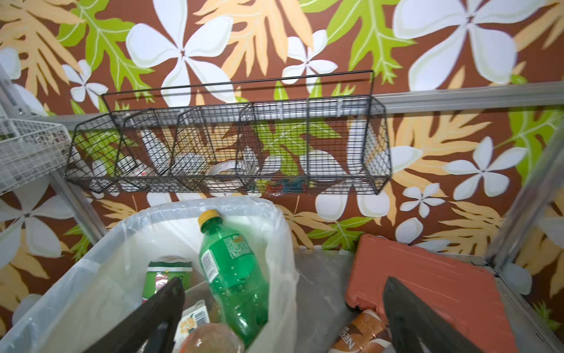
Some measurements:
closest to claw, the green bottle seen at [228, 259] or the yellow cap seen at [210, 214]	The green bottle
